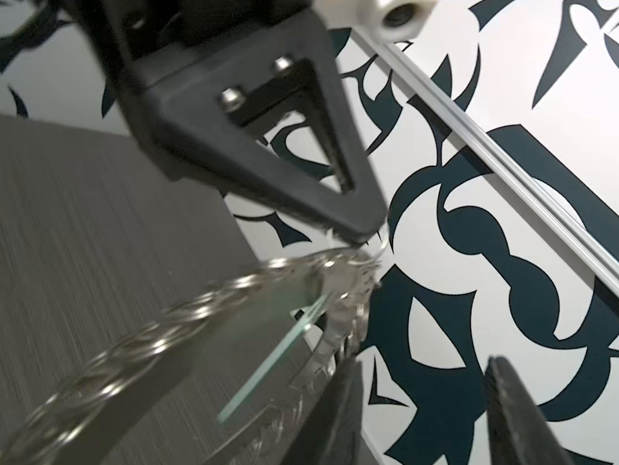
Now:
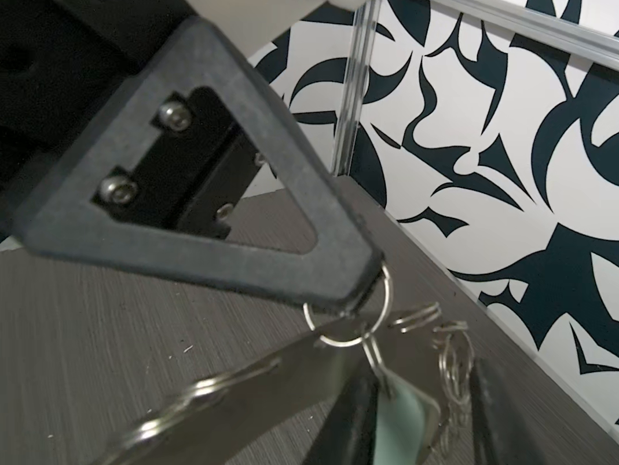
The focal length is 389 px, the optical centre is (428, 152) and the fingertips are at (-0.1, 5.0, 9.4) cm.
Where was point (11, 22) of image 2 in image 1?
out of view
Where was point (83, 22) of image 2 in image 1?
out of view
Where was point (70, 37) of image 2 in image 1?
out of view
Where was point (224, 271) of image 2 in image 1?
[294, 190]
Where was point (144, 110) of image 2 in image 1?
[268, 54]
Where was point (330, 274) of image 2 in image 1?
[360, 215]
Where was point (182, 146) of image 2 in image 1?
[270, 89]
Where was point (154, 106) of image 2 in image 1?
[275, 55]
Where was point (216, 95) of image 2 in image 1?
[313, 68]
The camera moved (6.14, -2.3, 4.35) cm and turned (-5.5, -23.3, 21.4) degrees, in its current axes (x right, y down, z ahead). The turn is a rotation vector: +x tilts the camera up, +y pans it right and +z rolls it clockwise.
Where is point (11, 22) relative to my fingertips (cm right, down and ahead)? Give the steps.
In image 1: out of view, so can't triangulate
Depth ≈ 8.2 cm
Right of the camera = (x − centre x) × depth ÷ focal length = (11 − 428) × 8.2 ÷ 389 = -8.8 cm
Down from the camera = (y − centre y) × depth ÷ focal length = (22 − 152) × 8.2 ÷ 389 = -2.7 cm
From the fingertips = (right, down, depth) − fingertips = (-8.8, -2.7, 8.2) − (-0.1, 5.0, 9.4) = (-8.7, -7.7, -1.2) cm
Would closing now pinch that exact spot? no
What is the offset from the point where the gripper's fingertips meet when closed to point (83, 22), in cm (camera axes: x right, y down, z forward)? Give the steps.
In image 1: out of view, so can't triangulate
Depth ≈ 8.8 cm
Right of the camera ≈ -7.7 cm
Down from the camera ≈ -2.7 cm
From the fingertips = (right, down, depth) − fingertips = (-7.7, -2.7, 8.8) − (-0.1, 5.0, 9.4) = (-7.6, -7.7, -0.6) cm
Would closing now pinch that exact spot? no
